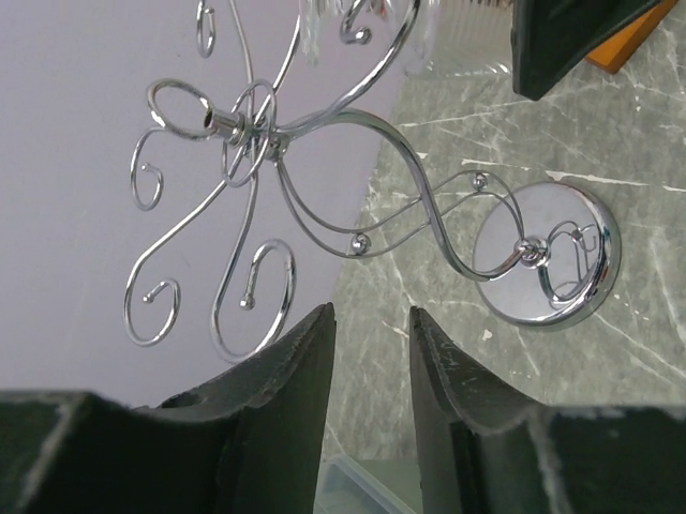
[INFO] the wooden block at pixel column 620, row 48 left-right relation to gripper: right
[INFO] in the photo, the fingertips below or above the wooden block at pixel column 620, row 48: below
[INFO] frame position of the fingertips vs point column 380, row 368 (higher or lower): higher
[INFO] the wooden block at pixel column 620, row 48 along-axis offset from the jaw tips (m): 0.34
